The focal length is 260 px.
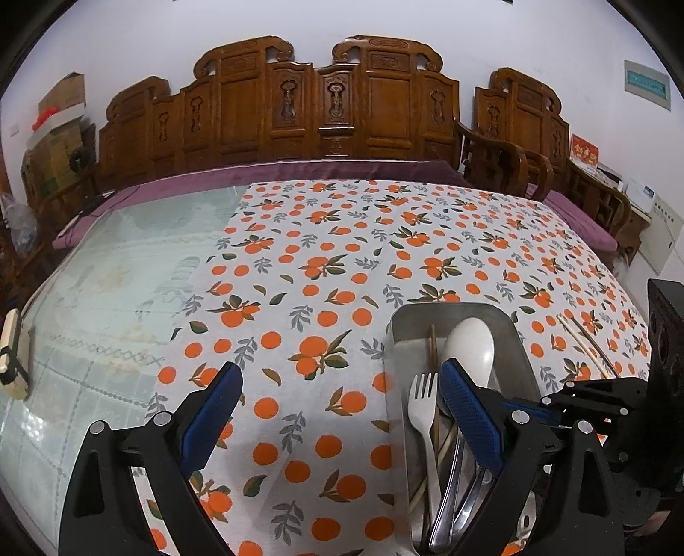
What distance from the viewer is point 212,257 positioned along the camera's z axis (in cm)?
36.1

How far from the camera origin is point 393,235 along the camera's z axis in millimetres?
400

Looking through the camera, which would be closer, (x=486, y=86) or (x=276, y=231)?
(x=276, y=231)

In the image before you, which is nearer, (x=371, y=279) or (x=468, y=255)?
(x=371, y=279)

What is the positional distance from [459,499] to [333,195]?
0.533m

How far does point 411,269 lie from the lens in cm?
34.6

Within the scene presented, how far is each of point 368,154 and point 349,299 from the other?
3.379ft

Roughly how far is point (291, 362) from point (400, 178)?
2.855ft

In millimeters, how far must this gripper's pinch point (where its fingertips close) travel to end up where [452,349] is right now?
115

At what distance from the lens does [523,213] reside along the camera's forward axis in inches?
20.56

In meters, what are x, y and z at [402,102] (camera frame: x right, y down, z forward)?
(0.284, -0.878, 0.975)

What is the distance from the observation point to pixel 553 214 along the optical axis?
1.817 ft

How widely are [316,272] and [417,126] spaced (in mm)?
1090

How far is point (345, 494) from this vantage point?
0.156 m

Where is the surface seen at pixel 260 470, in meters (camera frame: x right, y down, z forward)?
(-0.064, 0.143, 0.167)

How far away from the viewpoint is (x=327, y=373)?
0.236 meters

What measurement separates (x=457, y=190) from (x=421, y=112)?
28.68 inches

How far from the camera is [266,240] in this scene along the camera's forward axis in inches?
15.60

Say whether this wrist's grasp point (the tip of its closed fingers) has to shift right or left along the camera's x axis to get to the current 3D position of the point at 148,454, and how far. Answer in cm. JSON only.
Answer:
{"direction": "left", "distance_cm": 5.5}

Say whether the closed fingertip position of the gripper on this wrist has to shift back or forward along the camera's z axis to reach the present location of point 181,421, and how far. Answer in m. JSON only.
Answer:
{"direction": "back", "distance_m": 0.062}

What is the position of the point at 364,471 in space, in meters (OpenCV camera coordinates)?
(0.018, 0.141, 0.171)

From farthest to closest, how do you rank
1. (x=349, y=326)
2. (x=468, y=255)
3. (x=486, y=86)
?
(x=486, y=86) → (x=468, y=255) → (x=349, y=326)

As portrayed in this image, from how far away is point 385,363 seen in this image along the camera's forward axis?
9.20 inches

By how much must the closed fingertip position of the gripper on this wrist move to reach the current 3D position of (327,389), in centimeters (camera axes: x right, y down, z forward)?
(-1.2, 5.3, 9.3)

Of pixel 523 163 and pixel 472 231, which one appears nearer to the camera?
pixel 472 231

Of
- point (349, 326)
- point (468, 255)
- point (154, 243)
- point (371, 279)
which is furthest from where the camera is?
point (154, 243)

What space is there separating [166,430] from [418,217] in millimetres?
481
